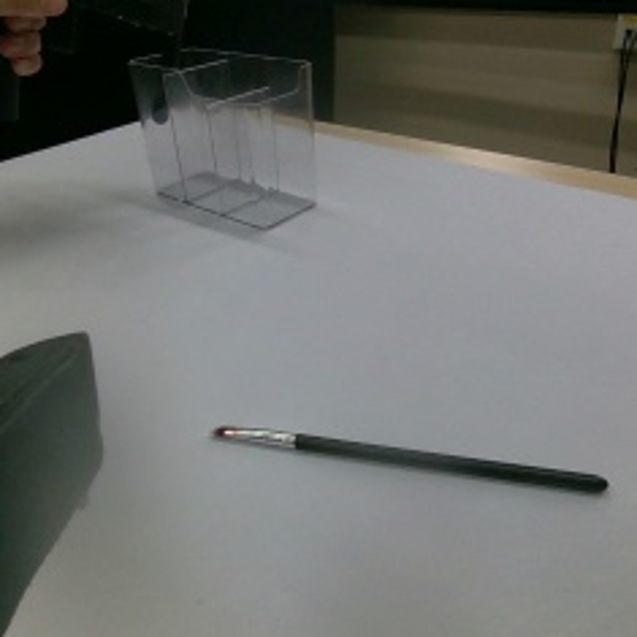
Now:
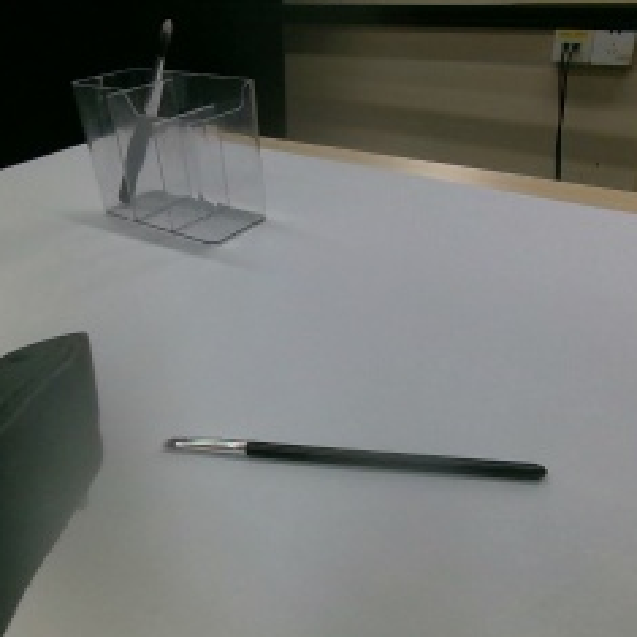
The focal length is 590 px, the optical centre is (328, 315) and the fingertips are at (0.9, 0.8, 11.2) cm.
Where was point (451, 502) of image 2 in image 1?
[504, 510]
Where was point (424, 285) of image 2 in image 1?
[476, 280]
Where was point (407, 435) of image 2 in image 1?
[458, 436]
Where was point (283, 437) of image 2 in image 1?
[333, 432]
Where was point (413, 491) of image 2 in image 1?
[464, 496]
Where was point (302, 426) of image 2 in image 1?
[346, 421]
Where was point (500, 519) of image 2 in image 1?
[556, 531]
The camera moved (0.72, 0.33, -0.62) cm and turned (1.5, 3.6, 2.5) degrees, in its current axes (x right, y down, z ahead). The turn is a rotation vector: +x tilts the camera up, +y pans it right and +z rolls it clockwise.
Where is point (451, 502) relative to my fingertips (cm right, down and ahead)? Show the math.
In image 1: (504, 510)
Lens distortion: small, but the point shifts too little to triangulate reliably
Depth by eye: about 21.5 cm
Right of the camera = (x - centre x) * depth / focal length = (451 - 328) * 21.5 / 590 = 4.5 cm
Down from the camera = (y - centre y) * depth / focal length = (502 - 315) * 21.5 / 590 = 6.8 cm
Offset = (right, down, depth) - fingertips = (4.5, 6.8, 21.5) - (0.9, 0.8, 11.2) = (3.6, 6.0, 10.3) cm
Between the fingers? no
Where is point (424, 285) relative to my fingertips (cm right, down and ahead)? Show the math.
In image 1: (476, 280)
Lens distortion: small, but the point shifts too little to triangulate reliably
Depth by eye: about 35.1 cm
Right of the camera = (x - centre x) * depth / focal length = (424 - 328) * 35.1 / 590 = 5.7 cm
Down from the camera = (y - centre y) * depth / focal length = (285 - 315) * 35.1 / 590 = -1.8 cm
Offset = (right, down, depth) - fingertips = (5.7, -1.8, 35.1) - (0.9, 0.8, 11.2) = (4.8, -2.6, 23.9) cm
Between the fingers? no
